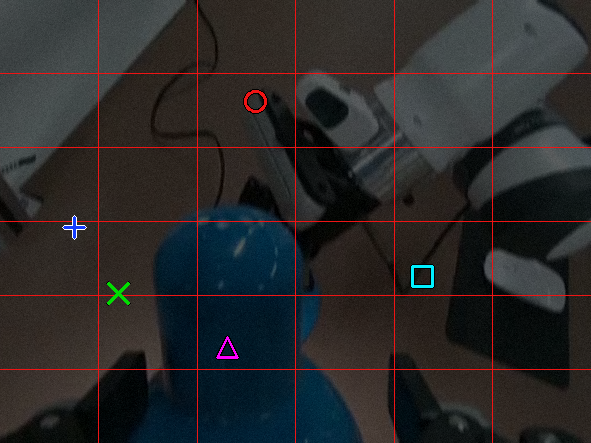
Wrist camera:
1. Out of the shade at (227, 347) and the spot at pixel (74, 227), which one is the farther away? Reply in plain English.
That's the spot at pixel (74, 227).
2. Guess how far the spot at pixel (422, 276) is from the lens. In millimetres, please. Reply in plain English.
It's about 529 mm away.
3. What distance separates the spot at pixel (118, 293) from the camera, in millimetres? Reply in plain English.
The spot at pixel (118, 293) sits about 438 mm away.
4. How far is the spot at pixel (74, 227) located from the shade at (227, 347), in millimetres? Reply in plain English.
Estimated: 410 mm.
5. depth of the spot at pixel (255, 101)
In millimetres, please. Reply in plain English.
I'd say 322 mm.
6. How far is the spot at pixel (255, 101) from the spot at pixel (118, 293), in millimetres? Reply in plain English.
Close to 259 mm.
